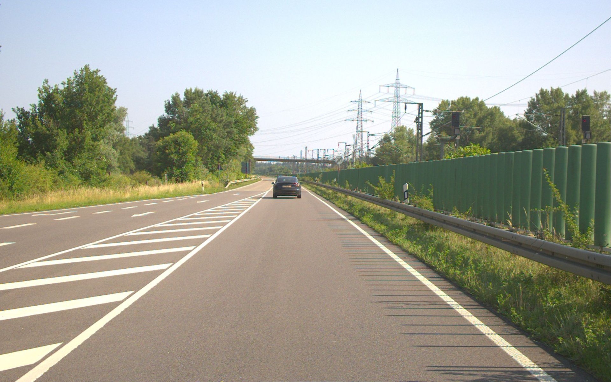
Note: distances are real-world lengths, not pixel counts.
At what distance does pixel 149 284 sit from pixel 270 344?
216 inches

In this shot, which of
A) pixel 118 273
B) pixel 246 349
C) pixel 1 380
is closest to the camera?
pixel 1 380

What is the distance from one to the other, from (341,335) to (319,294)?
3.46 m

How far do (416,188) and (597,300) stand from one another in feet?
63.2

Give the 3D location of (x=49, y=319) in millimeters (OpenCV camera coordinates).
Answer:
(-2638, 1368, 11331)

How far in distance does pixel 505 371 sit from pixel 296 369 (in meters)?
1.64

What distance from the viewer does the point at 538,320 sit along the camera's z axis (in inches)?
437

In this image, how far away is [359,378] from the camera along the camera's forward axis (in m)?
8.22

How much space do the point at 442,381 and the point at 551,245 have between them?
19.7 feet

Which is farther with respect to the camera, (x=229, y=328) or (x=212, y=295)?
(x=212, y=295)

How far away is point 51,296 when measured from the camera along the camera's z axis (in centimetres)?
1334

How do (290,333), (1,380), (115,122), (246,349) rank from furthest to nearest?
1. (115,122)
2. (290,333)
3. (246,349)
4. (1,380)

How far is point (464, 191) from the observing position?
937 inches

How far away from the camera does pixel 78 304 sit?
41.3 feet

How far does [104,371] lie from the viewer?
8.39 metres

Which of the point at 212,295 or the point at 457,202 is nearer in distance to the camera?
the point at 212,295

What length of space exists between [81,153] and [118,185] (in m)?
3.88

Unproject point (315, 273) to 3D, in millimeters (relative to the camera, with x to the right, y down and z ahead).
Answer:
(188, 1316, 16701)

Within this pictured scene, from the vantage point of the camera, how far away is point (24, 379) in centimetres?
802

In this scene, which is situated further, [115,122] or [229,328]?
[115,122]

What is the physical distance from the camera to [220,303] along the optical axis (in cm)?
1280

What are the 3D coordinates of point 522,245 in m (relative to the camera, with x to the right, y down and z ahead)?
(3.17, 0.85, 15.82)

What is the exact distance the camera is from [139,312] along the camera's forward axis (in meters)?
11.9
